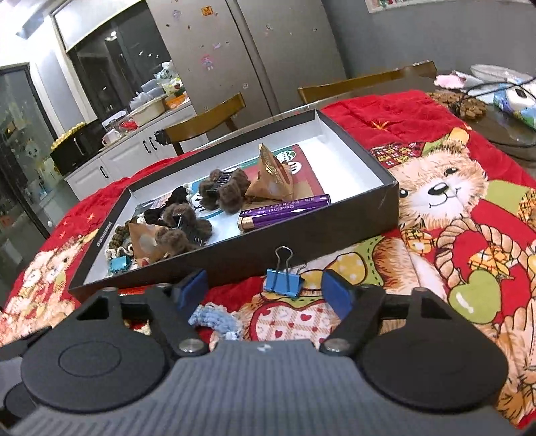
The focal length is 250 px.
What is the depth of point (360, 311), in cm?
7.3
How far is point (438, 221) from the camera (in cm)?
15.8
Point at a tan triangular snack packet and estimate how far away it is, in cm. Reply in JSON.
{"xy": [272, 183], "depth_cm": 23.3}
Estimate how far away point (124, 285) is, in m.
0.187
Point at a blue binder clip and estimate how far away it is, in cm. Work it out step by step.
Location: (285, 283)
Edges: (279, 294), (292, 251)
Apparent size = √((292 − 279)² + (294 − 251)²) = 45 px
Actual size ≈ 3.2 cm
Distance = focal length × actual size / apparent size = 250 × 3.2 / 45 = 17.8 cm
